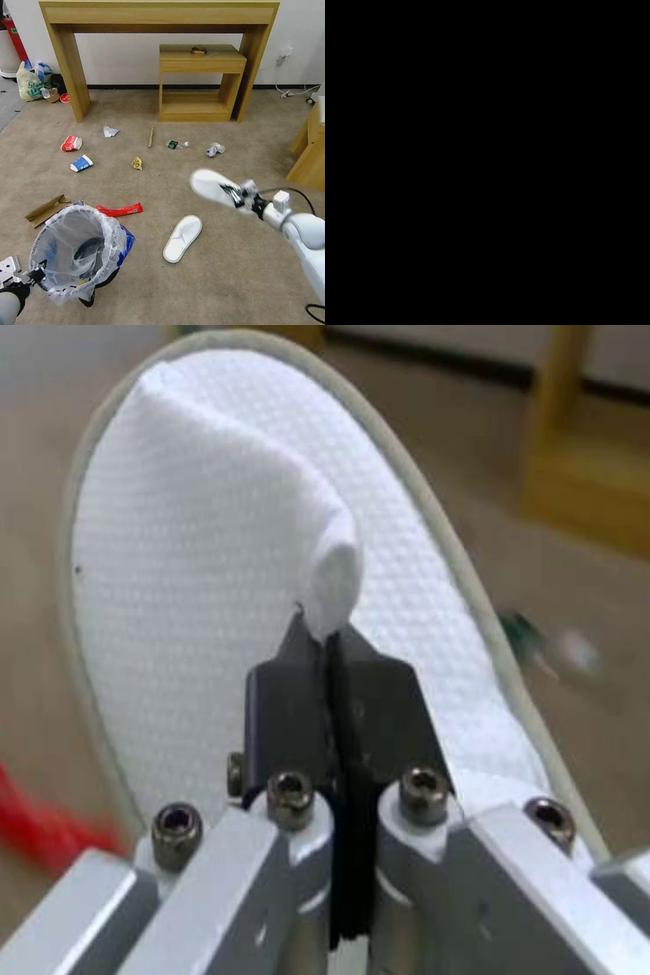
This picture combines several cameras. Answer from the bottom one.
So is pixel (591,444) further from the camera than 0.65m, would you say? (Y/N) Y
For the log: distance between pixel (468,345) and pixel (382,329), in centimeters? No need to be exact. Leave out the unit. 27
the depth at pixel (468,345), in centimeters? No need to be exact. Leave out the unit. 168
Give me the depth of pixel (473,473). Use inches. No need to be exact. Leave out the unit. 48
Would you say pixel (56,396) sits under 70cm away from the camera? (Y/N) N
